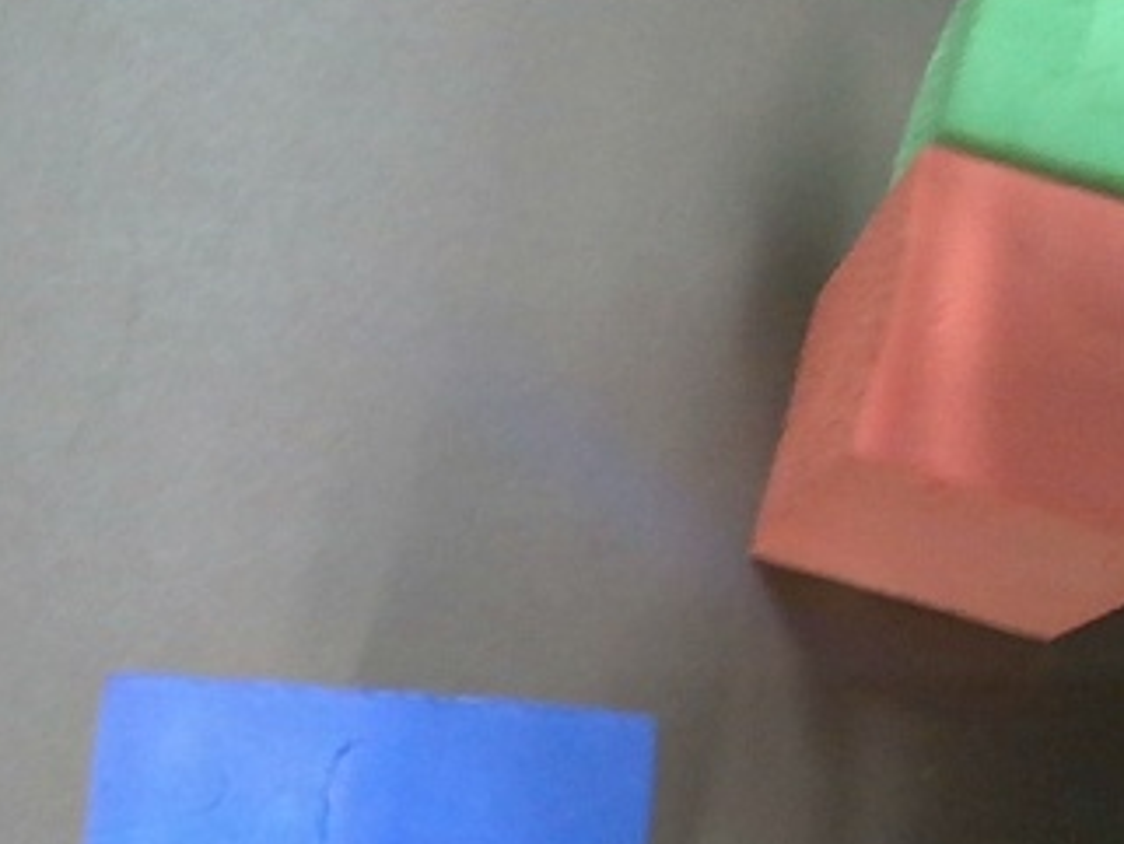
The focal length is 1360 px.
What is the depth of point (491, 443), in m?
0.270
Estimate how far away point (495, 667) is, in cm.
26.0
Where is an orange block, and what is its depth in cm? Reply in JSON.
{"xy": [1013, 425], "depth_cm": 21.5}
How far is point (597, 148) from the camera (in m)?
0.289
